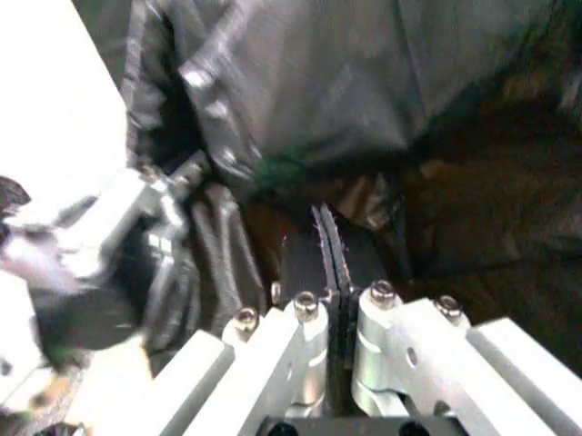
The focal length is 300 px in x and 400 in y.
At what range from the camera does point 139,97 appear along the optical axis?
0.503 feet

